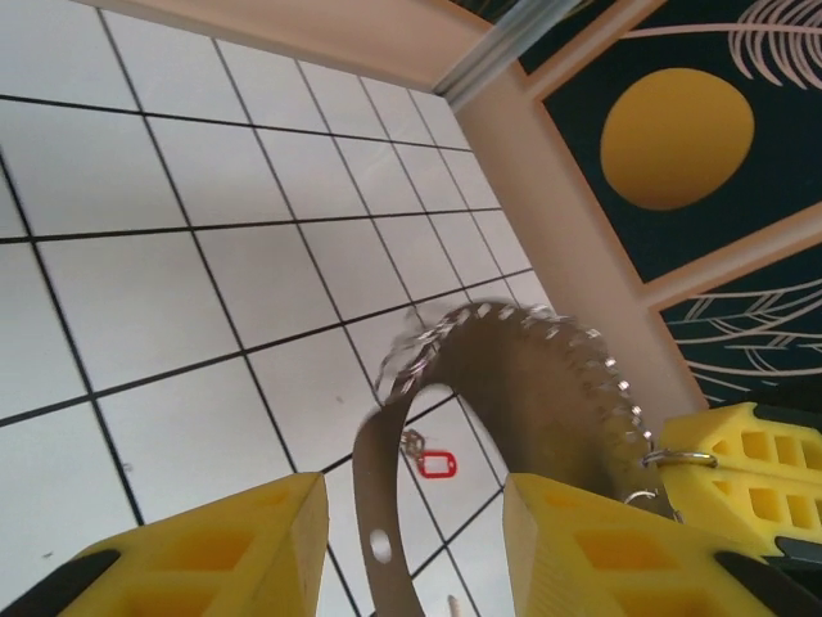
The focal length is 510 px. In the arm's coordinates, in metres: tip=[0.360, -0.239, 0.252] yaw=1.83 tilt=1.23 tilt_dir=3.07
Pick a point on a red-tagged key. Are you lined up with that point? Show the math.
Red-tagged key: at (437, 463)
Spot straight below the gripper: (65, 610)
Offset right in the image ≈ 0.246 m
Offset up in the image ≈ 0.131 m
Image right, in the arm's axes = (cos(yaw), sin(yaw)) = (cos(1.83), sin(1.83)) = (-0.256, 0.967)
Image up, in the arm's axes = (-sin(yaw), cos(yaw)) = (-0.967, -0.256)
Move = offset right × image right + offset up × image up = 0.246 × (-0.256, 0.967) + 0.131 × (-0.967, -0.256) = (-0.190, 0.204) m
Target = tip + move = (0.360, -0.239) + (-0.190, 0.204) = (0.170, -0.035) m
Distance to move = √((-0.190)² + 0.204²) = 0.279 m
Lined up (within 0.02 m)? 0.279 ≥ 0.02, so no
